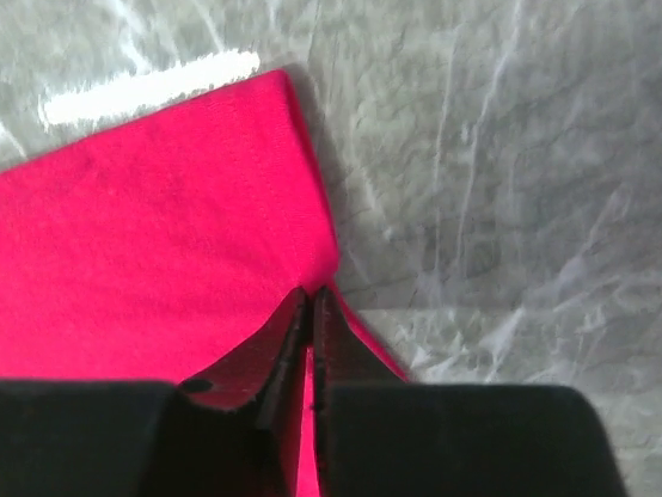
Pixel (629, 69) is at a depth of 0.108 meters.
The z-distance from the camera to pixel (657, 336) is 0.140 meters.
Pixel (562, 42) sits 0.108 meters from the camera.
Of pixel (16, 272) and pixel (233, 36), the one farther from the camera is pixel (16, 272).
From the viewpoint of this photo, pixel (543, 5) is 0.105 meters away.
The camera's distance to pixel (325, 201) comes out to 0.135 meters.
From pixel (657, 336) to pixel (562, 42) it is 0.092 meters.
